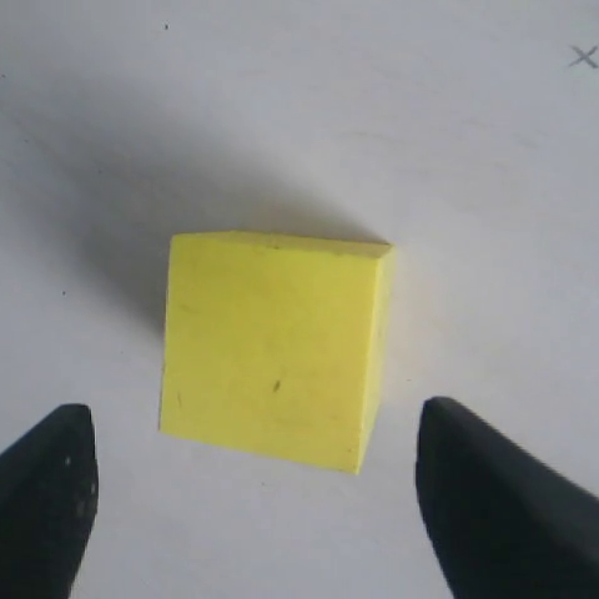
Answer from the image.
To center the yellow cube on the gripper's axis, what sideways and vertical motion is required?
Move 0.7 centimetres right and 0.2 centimetres up.
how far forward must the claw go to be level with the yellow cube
Roughly 5.3 centimetres.
